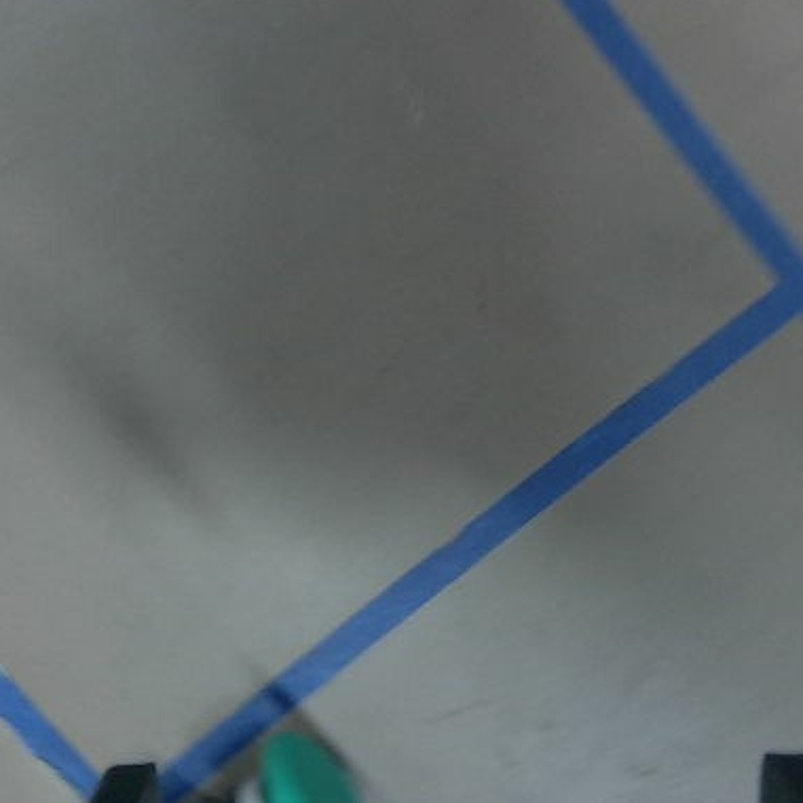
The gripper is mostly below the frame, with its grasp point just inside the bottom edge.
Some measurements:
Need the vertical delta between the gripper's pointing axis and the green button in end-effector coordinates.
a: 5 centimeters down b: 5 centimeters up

a: 5 centimeters down

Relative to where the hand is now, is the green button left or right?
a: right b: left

b: left

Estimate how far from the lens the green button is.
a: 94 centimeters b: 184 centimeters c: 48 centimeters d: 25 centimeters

d: 25 centimeters

